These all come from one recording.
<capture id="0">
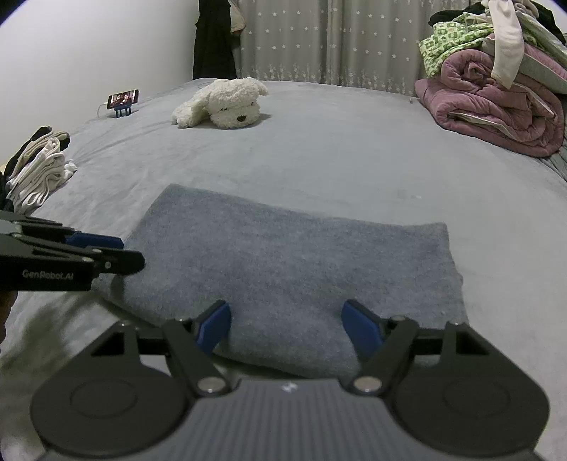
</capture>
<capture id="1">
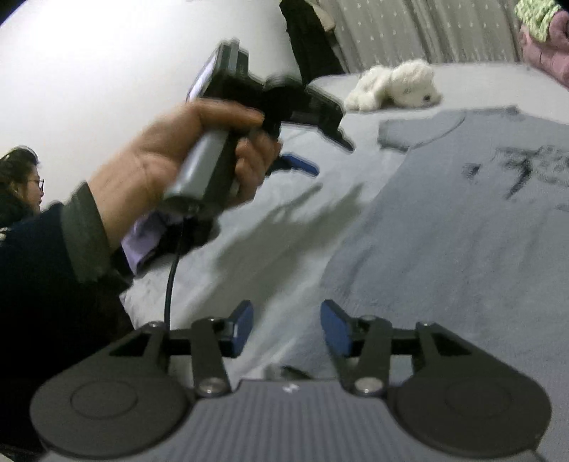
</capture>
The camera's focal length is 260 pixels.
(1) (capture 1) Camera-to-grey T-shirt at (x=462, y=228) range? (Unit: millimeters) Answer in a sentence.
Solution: The grey T-shirt at (x=462, y=228) has a depth from the camera of 206 millimetres.
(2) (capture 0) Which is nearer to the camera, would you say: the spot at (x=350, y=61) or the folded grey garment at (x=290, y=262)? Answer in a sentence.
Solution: Of the spot at (x=350, y=61) and the folded grey garment at (x=290, y=262), the one in front from the camera's view is the folded grey garment at (x=290, y=262).
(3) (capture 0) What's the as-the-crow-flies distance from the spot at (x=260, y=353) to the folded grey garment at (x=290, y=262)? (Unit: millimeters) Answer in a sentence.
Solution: Taking depth into account, the spot at (x=260, y=353) and the folded grey garment at (x=290, y=262) are 68 millimetres apart.
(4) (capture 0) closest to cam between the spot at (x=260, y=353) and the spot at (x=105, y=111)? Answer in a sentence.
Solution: Weighing the spot at (x=260, y=353) against the spot at (x=105, y=111) for camera distance, the nearer is the spot at (x=260, y=353).
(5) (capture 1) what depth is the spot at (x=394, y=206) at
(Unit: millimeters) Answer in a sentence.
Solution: The picture puts the spot at (x=394, y=206) at a depth of 271 millimetres.
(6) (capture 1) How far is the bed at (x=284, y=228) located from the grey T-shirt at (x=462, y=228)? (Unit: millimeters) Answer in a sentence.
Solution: The distance from the bed at (x=284, y=228) to the grey T-shirt at (x=462, y=228) is 201 millimetres.
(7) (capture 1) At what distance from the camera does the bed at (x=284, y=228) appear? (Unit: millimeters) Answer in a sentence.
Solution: The distance between the lens and the bed at (x=284, y=228) is 321 millimetres.
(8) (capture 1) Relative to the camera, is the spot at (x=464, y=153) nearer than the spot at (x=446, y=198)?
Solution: No
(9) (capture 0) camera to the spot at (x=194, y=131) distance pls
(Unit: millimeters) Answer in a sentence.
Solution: Seen from the camera, the spot at (x=194, y=131) lies at a depth of 561 millimetres.
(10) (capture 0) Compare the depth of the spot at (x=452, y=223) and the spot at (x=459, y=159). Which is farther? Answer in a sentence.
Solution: Of the spot at (x=452, y=223) and the spot at (x=459, y=159), the more distant from the viewpoint is the spot at (x=459, y=159).
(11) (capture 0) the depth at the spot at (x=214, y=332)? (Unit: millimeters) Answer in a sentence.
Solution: The scene depth at the spot at (x=214, y=332) is 104 millimetres.
